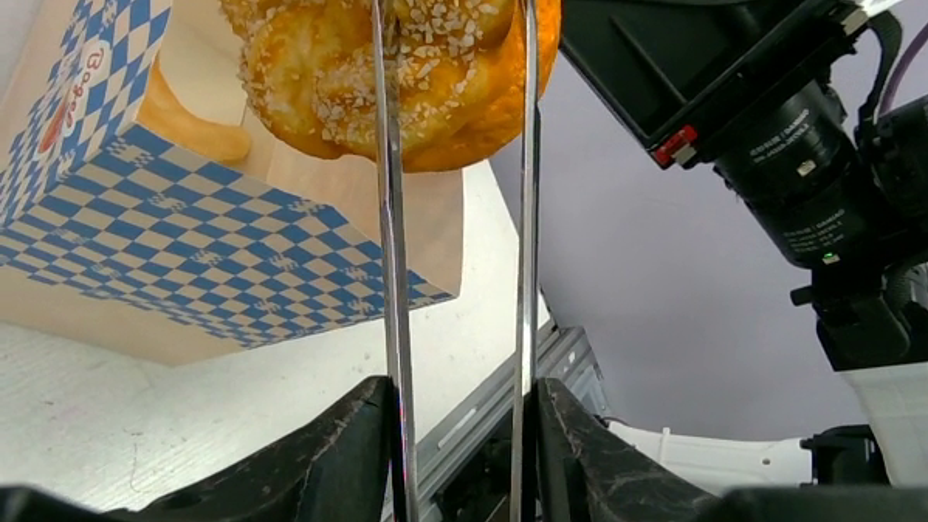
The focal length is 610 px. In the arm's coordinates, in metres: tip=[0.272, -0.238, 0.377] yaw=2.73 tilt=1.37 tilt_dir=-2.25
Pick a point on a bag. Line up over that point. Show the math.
Bag: at (149, 250)
Spot straight below the gripper: (5, 477)
Gap right in the picture ≈ -0.018 m, ignoring height (the point only appears right of the landing spot because of the viewpoint)
Gap up in the picture ≈ 0.082 m
Picture right, in the arm's axes = (cos(yaw), sin(yaw)) = (cos(2.73), sin(2.73)) = (-0.916, 0.400)
Picture up, in the arm's axes = (-sin(yaw), cos(yaw)) = (-0.400, -0.916)
Move = gap right × picture right + gap up × picture up = -0.018 × (-0.916, 0.400) + 0.082 × (-0.400, -0.916) = (-0.016, -0.082) m
Target = tip + move = (0.272, -0.238) + (-0.016, -0.082) = (0.256, -0.320) m
Distance to move = √((-0.016)² + (-0.082)²) = 0.084 m
Lined up to begin with (within 0.02 m)? 0.084 ≥ 0.02, so no
